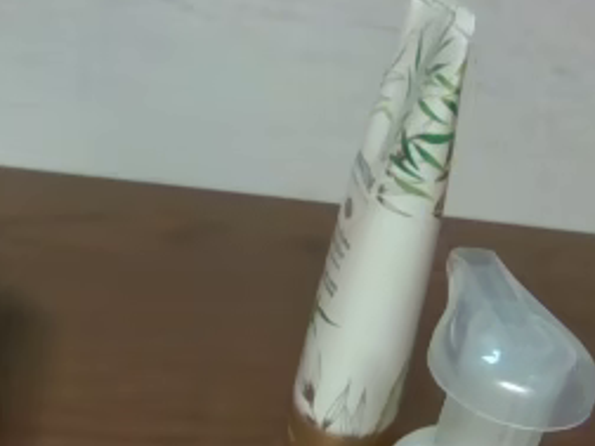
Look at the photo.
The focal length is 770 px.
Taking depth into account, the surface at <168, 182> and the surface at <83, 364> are 250 mm apart.
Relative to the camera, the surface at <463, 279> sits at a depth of 184 mm.
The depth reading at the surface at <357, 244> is 302 mm.
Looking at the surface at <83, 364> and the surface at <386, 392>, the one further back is the surface at <83, 364>.
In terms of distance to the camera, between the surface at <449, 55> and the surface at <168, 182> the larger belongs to the surface at <168, 182>.
